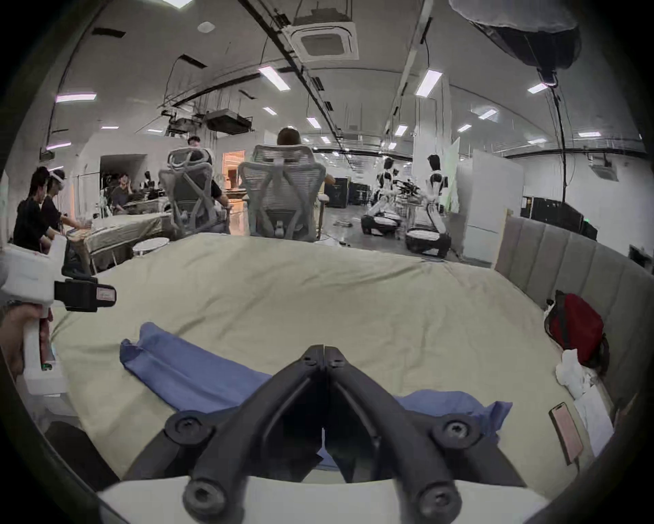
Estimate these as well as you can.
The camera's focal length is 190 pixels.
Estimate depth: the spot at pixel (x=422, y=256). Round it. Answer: 104 inches.
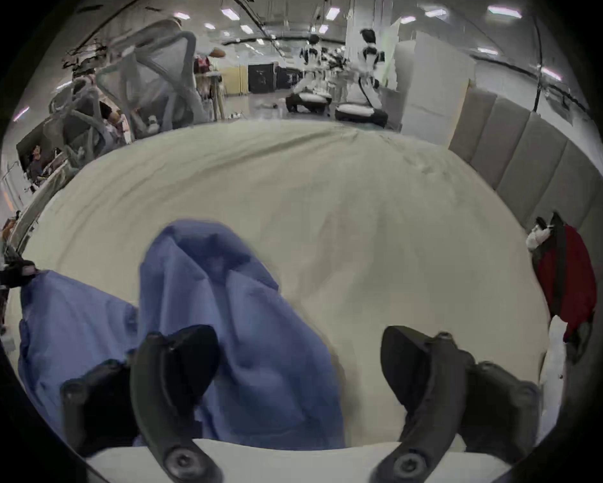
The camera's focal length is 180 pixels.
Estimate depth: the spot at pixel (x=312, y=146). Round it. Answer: 15 inches.
